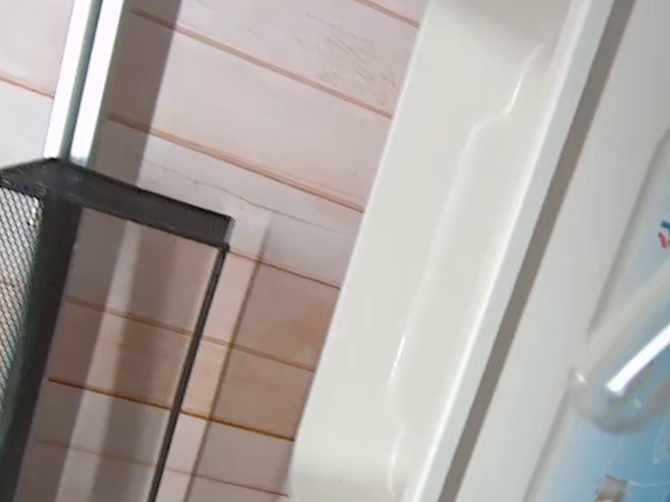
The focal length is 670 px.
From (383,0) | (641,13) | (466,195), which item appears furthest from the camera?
(383,0)

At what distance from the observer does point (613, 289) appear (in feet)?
0.795

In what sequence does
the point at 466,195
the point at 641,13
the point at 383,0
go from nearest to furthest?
1. the point at 641,13
2. the point at 466,195
3. the point at 383,0

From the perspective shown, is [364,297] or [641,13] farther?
[364,297]

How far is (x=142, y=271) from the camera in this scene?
22.46 inches

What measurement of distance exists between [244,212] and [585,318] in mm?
373

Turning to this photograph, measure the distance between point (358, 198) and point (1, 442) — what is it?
0.310 meters

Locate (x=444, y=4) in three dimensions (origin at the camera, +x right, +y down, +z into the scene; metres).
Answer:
(0.069, -0.136, 0.418)

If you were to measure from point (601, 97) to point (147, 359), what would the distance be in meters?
0.455

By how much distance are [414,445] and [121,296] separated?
10.66 inches

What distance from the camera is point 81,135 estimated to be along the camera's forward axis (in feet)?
1.667

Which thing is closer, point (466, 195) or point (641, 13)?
point (641, 13)

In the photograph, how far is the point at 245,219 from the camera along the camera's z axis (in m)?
0.572

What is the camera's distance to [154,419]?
590 millimetres

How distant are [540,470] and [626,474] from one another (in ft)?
0.135

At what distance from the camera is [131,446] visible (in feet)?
1.942

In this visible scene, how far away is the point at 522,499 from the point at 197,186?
1.274 ft

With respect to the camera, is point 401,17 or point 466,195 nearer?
point 466,195

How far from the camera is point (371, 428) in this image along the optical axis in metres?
0.464

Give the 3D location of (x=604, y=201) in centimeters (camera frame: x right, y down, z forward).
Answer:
(9.8, -1.6, 23.4)

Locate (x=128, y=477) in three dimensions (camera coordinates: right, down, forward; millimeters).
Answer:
(-179, 191, 596)

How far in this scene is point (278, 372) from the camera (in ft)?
1.948

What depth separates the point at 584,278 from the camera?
238 millimetres
